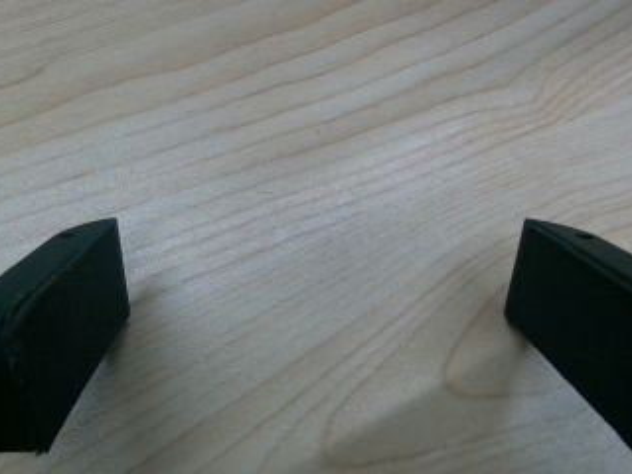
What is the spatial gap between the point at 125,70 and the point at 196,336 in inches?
4.14

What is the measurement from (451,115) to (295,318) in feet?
0.303

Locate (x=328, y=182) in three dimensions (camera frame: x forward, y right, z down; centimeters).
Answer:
(13.9, 0.4, -1.7)

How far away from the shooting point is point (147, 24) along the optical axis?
166 millimetres

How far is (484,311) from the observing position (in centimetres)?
12.4

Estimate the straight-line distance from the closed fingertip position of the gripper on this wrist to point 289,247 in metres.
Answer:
0.017

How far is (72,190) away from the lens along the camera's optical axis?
0.432 ft

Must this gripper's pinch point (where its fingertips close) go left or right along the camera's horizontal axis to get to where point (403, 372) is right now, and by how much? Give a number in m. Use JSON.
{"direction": "right", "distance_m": 0.023}

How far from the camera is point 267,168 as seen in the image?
5.48 inches

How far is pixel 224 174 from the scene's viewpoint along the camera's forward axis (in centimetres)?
13.7

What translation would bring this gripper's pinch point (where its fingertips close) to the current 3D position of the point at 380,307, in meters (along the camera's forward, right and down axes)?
(0.009, 0.018, 0.012)

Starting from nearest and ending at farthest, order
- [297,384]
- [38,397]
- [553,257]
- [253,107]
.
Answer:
[38,397]
[553,257]
[297,384]
[253,107]

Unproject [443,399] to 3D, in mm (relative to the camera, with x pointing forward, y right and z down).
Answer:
(114, 33, 42)

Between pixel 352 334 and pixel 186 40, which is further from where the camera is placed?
pixel 186 40

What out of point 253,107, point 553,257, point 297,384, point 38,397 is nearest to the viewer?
point 38,397

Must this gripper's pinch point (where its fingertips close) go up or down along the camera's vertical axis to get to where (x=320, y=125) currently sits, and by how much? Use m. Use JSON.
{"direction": "up", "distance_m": 0.046}

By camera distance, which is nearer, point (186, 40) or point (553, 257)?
point (553, 257)

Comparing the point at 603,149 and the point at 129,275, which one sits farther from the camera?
the point at 603,149

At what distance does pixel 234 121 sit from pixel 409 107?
0.063 meters

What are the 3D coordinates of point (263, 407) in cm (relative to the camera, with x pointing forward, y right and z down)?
(10.9, -1.4, 4.4)

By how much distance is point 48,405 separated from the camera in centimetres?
6.6

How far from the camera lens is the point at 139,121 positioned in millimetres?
144

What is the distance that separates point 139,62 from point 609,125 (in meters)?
0.172

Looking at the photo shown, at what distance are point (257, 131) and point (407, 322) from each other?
7.9 cm

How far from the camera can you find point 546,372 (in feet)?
0.377

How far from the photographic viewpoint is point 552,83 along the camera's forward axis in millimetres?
167
